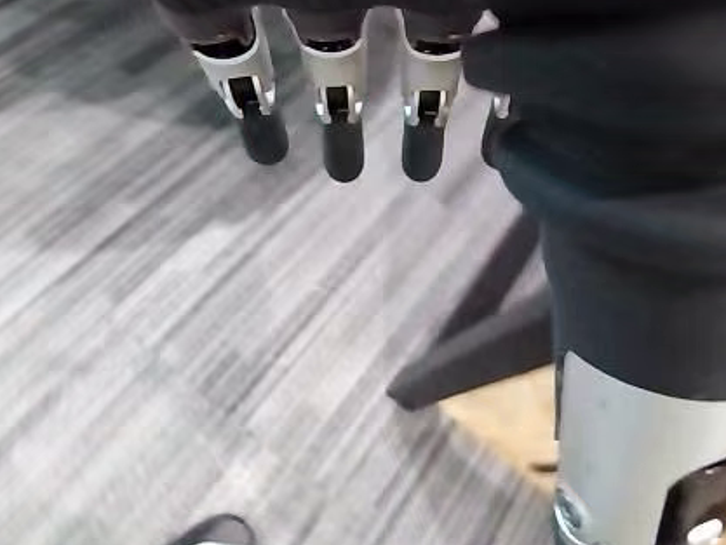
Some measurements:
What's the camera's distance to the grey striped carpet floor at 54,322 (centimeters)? 55 cm
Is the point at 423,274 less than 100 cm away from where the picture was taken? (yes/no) Yes
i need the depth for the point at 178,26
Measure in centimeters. 10 cm
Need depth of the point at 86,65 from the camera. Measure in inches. 26 in
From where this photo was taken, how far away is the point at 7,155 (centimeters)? 60 cm
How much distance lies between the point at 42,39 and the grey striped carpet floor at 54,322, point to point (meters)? 0.35 m
